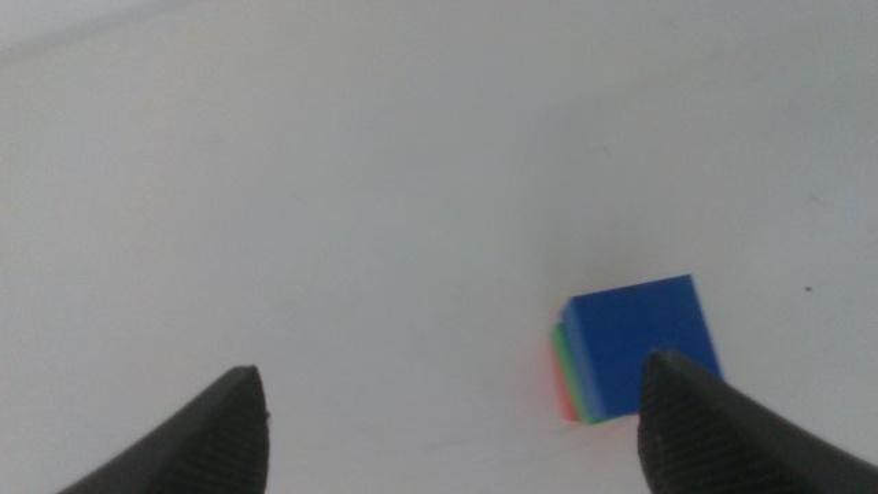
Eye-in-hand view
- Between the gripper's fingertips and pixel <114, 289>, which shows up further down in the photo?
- The gripper's fingertips
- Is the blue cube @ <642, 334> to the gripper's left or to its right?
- Right
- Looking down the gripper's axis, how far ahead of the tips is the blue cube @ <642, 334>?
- 4.8 in
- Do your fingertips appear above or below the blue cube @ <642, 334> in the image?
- Below
